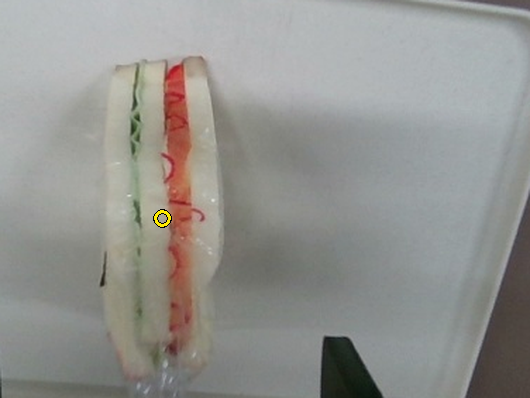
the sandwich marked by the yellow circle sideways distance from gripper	Left by 0.6 centimetres
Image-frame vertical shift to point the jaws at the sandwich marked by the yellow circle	Up
